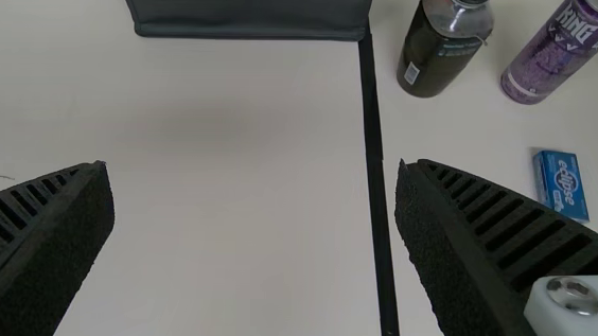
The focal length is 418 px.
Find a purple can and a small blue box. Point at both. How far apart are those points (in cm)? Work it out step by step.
Purple can: pixel (565, 39), depth ≈ 40.7 cm
Small blue box: pixel (560, 184), depth ≈ 44.2 cm
Offset across the image ≈ 14.8 cm
Depth offset = 44.2 - 40.7 = 3.5 cm
Total distance = √(offset across the image² + depth offset²) = √(14.8² + 3.5²) = 15.2 cm
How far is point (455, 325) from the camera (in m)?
0.079
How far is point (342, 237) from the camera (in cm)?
43.5
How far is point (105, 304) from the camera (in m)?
0.404
